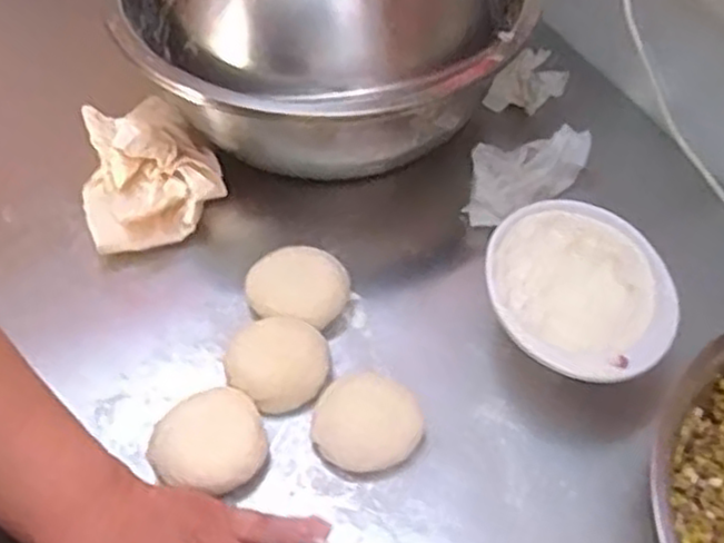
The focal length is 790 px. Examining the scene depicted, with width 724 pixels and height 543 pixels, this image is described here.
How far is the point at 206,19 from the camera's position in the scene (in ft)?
1.805

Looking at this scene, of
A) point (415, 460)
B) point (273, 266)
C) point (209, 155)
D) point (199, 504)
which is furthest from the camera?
point (209, 155)

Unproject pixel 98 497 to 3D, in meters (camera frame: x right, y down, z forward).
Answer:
(-0.133, 0.114, 0.410)

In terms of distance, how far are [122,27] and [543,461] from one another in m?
0.412

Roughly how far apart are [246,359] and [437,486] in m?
0.147

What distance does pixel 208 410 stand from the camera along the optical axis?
0.494m

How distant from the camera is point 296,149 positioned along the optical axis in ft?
1.919

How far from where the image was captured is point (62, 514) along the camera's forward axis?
0.400 m

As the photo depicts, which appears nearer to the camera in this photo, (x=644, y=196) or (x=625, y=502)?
(x=625, y=502)

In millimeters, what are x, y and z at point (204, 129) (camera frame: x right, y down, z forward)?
(-118, -106, 602)

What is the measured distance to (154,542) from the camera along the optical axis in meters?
0.415

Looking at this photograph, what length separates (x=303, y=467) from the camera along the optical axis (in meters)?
0.496

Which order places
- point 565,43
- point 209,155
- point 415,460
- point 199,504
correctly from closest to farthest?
point 199,504, point 415,460, point 209,155, point 565,43

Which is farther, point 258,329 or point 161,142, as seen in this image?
point 161,142

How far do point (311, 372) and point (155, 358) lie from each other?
0.111 metres

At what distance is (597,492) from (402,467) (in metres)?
0.121

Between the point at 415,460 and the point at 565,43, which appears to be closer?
the point at 415,460

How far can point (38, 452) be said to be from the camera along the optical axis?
401mm

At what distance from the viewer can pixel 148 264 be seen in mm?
581

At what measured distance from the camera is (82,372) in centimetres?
53.9

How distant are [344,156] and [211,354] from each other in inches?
6.70

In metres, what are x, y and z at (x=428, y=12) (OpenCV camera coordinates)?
(0.048, -0.185, 0.565)

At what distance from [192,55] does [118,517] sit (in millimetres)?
314
